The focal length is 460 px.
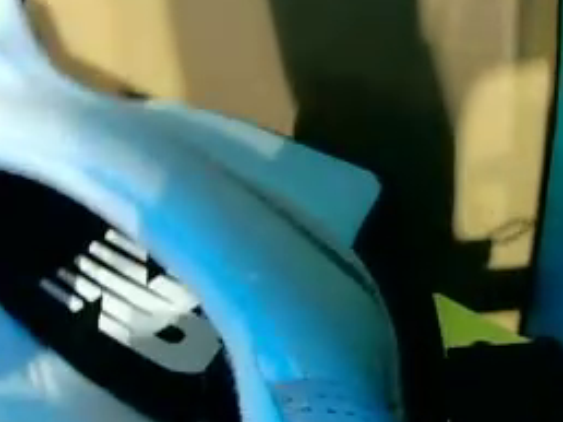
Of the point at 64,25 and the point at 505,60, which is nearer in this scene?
the point at 505,60

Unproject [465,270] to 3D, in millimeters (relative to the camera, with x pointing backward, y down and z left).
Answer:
(-143, 21, -59)

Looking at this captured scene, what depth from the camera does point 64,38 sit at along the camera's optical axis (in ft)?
0.518

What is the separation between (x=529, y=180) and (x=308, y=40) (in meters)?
0.085

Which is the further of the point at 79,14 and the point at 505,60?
the point at 79,14

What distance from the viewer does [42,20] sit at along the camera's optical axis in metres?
0.159

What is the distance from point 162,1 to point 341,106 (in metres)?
0.074

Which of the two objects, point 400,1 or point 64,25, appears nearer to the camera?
point 400,1

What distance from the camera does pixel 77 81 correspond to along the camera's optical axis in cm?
15.9

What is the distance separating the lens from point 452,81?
0.133m

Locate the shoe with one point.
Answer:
(29, 173)

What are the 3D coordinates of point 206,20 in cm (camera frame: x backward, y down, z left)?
(-14.5, -6.2, 2.8)

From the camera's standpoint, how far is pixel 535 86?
0.128 meters

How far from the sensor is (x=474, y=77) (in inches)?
5.16

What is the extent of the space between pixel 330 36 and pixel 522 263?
9.9 centimetres

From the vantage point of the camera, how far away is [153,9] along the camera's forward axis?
149 mm

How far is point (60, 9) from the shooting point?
0.513 ft
